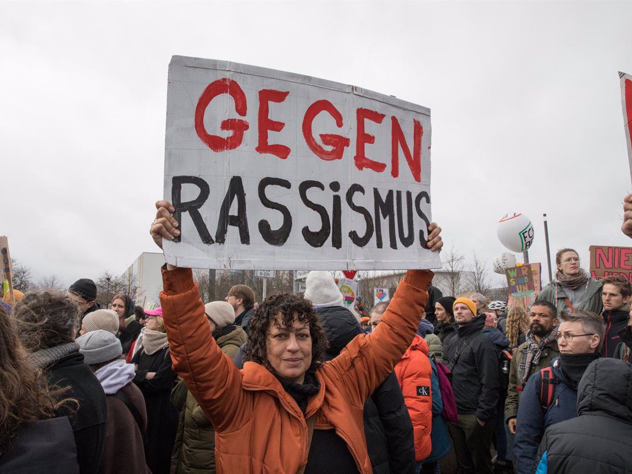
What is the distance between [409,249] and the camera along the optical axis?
267cm

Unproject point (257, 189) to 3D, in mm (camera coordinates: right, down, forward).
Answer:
(-301, -242, 2350)

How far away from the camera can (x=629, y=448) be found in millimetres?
2158

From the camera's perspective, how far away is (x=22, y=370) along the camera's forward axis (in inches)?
61.9

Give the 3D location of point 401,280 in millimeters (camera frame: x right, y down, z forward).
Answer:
(520, 265, 2785)

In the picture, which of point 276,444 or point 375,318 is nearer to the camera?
point 276,444

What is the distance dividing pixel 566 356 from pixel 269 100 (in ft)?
8.88

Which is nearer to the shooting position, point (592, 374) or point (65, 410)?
point (65, 410)

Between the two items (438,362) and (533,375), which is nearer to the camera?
(533,375)

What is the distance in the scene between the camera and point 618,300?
4.48 m

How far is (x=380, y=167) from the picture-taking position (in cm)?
270

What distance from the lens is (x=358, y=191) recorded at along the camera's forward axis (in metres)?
2.60

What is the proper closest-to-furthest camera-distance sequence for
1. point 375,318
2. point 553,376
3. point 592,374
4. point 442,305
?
point 592,374 → point 553,376 → point 375,318 → point 442,305

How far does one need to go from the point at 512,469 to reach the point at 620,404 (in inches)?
165

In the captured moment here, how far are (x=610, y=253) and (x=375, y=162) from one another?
23.9 ft

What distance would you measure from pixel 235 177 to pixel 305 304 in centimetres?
76

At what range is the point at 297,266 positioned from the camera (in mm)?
2302

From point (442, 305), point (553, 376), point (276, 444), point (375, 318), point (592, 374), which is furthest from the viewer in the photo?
point (442, 305)

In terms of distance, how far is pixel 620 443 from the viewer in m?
2.18

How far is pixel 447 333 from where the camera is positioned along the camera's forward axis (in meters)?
6.47

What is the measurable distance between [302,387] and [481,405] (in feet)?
11.7

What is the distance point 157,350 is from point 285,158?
2706 mm

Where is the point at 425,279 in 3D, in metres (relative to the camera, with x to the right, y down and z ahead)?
(0.63, 0.25, 2.62)
